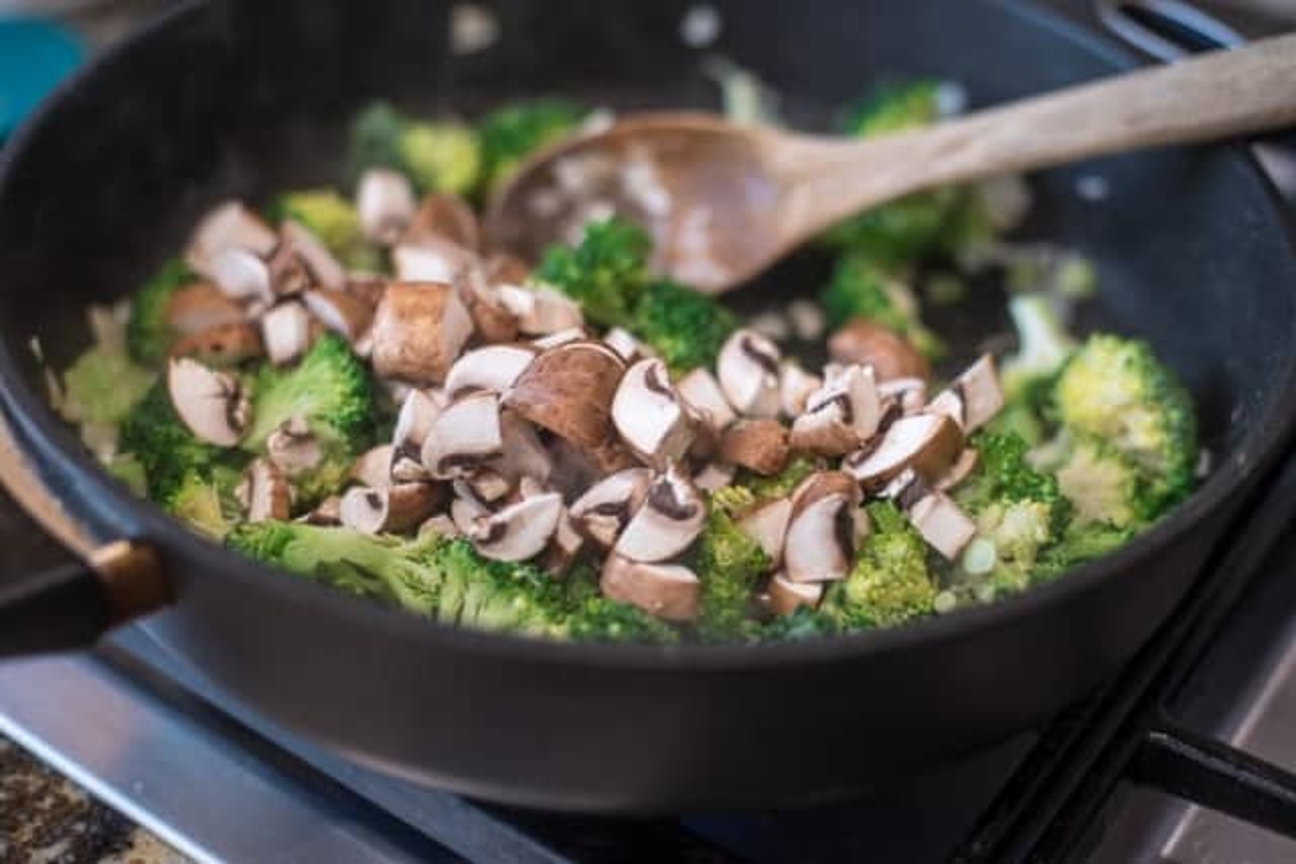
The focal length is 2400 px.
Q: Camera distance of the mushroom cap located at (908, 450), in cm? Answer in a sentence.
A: From the viewpoint of this photo, the mushroom cap located at (908, 450) is 50.7cm away.
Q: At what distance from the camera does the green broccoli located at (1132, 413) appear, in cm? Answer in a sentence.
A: The green broccoli located at (1132, 413) appears at a camera distance of 55.3cm.
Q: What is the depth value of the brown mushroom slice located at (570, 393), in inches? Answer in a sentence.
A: The brown mushroom slice located at (570, 393) appears at a camera distance of 19.4in.
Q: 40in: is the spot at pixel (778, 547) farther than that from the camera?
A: No
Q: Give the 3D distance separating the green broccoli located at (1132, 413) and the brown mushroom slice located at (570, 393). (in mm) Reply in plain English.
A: Straight-line distance, the green broccoli located at (1132, 413) to the brown mushroom slice located at (570, 393): 141mm.
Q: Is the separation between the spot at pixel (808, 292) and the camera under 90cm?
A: Yes
